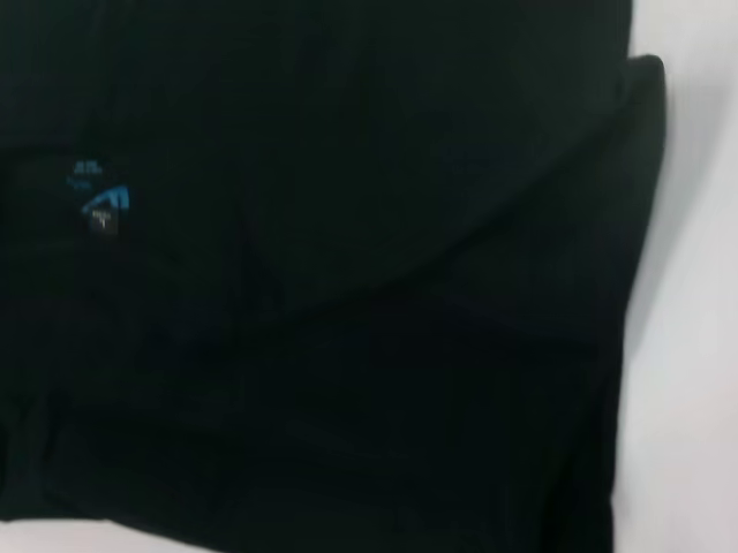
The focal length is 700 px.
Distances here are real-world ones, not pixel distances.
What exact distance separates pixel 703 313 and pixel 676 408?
0.107ft

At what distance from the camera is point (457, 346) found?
0.857 ft

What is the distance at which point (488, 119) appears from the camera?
0.285 m

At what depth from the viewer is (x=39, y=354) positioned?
0.343 meters

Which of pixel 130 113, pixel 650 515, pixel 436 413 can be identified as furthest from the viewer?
pixel 130 113

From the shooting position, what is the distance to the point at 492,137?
11.10 inches

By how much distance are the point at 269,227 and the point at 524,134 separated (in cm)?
11.6

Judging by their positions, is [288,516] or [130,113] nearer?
[288,516]

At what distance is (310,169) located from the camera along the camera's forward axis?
31.4cm

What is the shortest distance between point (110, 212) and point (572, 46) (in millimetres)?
232

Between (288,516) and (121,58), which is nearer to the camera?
(288,516)

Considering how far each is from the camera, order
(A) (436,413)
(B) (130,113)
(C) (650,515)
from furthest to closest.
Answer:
(B) (130,113) → (A) (436,413) → (C) (650,515)

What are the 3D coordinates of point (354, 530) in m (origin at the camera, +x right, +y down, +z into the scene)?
(-0.008, 0.092, 0.255)

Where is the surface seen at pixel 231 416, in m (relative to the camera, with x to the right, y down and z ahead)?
(-0.060, 0.057, 0.290)

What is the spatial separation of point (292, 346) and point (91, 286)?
0.119 metres

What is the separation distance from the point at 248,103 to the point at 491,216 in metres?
0.141

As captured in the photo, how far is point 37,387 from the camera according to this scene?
1.105 ft

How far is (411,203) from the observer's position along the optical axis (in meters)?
0.288

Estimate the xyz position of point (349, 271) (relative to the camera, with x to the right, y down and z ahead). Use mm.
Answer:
(-11, -3, 288)

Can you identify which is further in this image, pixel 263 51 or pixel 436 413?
pixel 263 51

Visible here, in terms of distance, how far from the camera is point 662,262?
242mm

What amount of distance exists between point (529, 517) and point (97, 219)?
0.252 meters

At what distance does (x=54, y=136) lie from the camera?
1.267 ft
